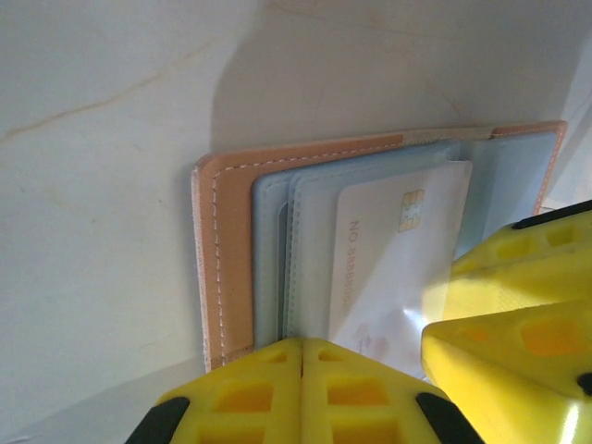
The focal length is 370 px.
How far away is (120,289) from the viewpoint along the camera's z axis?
0.070 meters

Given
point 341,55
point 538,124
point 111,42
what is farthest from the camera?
point 538,124

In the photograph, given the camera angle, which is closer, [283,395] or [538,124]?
[283,395]

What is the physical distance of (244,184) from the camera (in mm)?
73

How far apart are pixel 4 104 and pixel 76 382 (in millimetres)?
52

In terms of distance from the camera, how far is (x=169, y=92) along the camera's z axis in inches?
2.48

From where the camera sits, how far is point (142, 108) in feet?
0.201

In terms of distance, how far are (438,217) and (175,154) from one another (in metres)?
0.078

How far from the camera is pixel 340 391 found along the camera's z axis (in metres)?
0.072

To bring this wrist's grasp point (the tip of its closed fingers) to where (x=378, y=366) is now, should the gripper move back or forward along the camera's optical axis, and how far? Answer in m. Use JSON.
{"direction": "back", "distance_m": 0.020}

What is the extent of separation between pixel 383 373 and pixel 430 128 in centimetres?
7.4

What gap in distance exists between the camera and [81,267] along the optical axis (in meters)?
0.064

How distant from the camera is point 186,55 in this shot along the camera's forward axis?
0.063 meters

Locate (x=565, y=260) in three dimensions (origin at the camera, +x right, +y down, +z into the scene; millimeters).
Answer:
(68, 10, 91)

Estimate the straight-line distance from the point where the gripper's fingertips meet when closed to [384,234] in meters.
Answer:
0.038

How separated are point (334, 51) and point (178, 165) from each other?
0.043m

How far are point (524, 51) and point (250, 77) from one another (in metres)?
0.111

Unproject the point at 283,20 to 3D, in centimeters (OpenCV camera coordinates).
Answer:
(-0.3, -3.9, 7.1)

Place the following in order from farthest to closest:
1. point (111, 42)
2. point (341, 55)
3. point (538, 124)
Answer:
point (538, 124) → point (341, 55) → point (111, 42)

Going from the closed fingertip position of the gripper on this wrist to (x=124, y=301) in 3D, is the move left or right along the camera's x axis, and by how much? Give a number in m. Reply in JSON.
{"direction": "left", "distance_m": 0.035}

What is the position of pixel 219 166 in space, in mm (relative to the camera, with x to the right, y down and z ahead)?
(-15, -11, 70)

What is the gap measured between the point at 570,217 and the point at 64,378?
0.132 meters

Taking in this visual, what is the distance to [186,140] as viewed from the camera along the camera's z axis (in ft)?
0.222

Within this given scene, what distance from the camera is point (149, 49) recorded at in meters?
0.059

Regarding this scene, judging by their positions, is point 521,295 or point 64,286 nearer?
point 64,286

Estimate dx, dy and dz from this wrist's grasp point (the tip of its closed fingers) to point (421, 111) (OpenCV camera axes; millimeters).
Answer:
(35, -67, 11)

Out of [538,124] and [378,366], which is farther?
[538,124]
